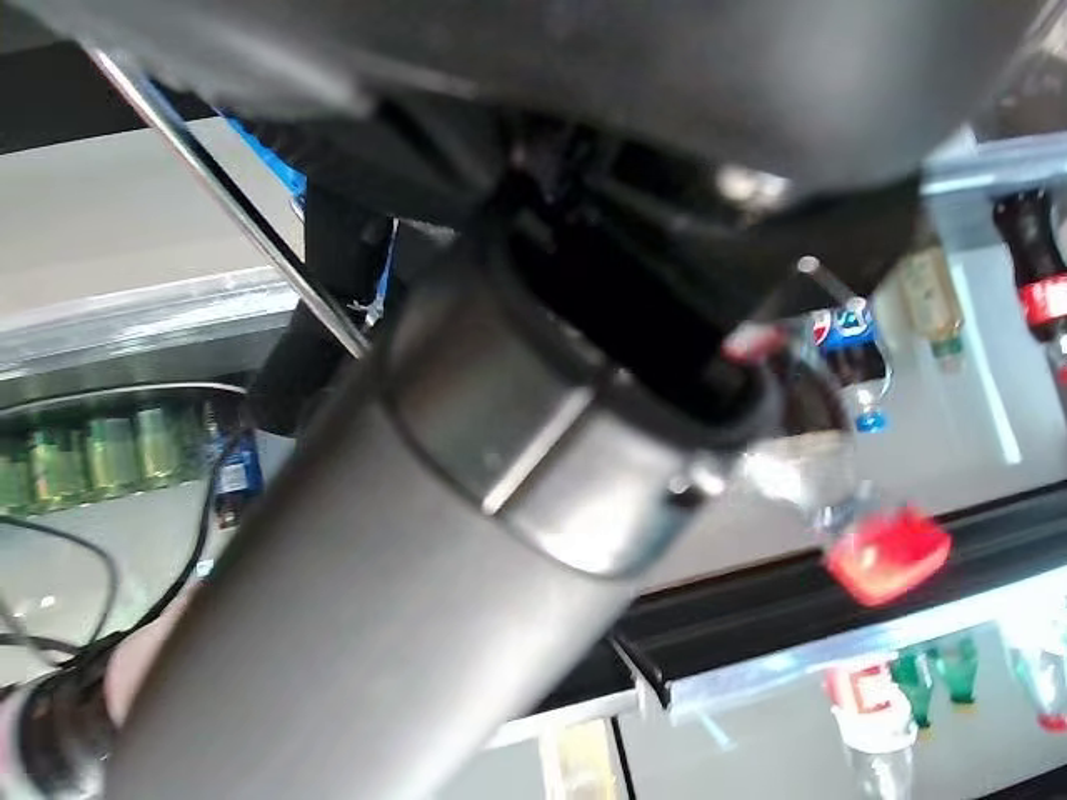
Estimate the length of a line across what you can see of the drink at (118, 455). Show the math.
Actual span: about 5.7 cm
Edges: (89, 459), (135, 453)
Span in the image = sqrt((135 - 89)^2 + (459 - 453)^2) = 46 px
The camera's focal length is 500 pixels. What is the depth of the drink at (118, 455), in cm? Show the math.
Depth = focal length * actual span / span in the image = 500 * 5.7 / 46 = 62.0 cm
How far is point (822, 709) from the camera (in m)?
0.705
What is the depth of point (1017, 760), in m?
0.679
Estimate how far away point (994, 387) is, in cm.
75.5
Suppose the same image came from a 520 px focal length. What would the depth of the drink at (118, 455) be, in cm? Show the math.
Depth = focal length * actual span / span in the image = 520 * 5.7 / 46 = 64.4 cm
